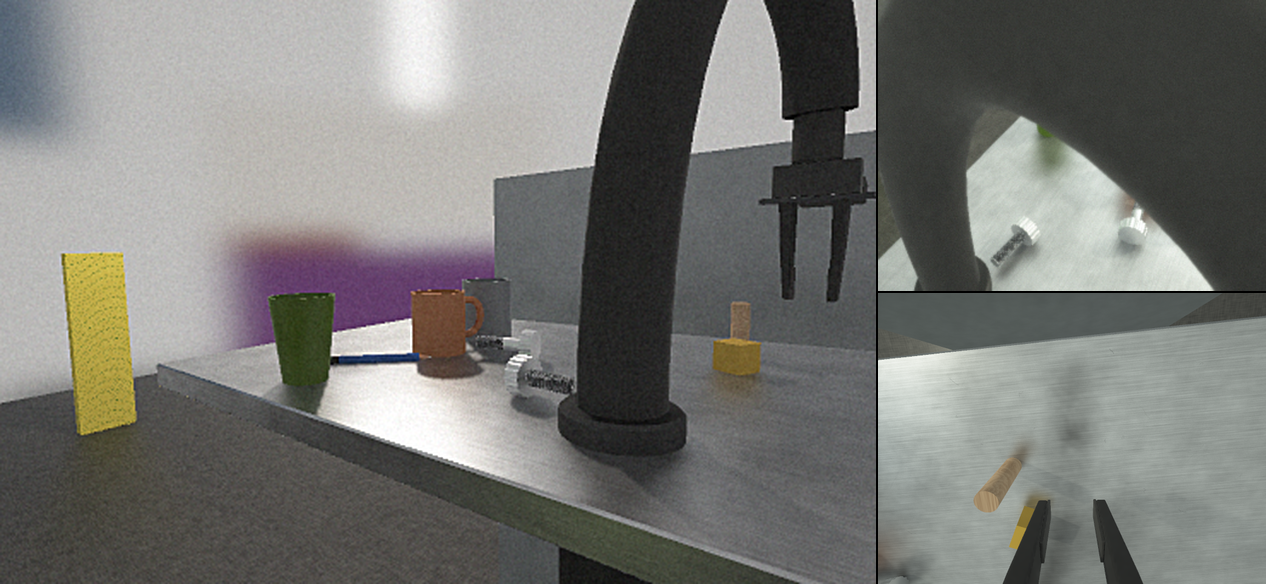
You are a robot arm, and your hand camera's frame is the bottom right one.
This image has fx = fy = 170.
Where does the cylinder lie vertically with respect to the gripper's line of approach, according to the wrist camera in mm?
Up: 7 mm.
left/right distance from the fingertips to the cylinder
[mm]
Left: 61 mm.
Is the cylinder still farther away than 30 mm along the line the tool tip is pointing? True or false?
False.
